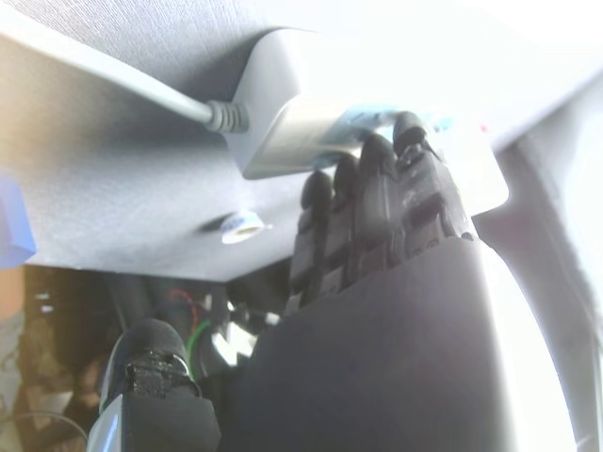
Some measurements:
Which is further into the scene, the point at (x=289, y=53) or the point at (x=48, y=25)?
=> point at (x=289, y=53)
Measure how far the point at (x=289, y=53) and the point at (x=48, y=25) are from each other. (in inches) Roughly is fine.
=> 3
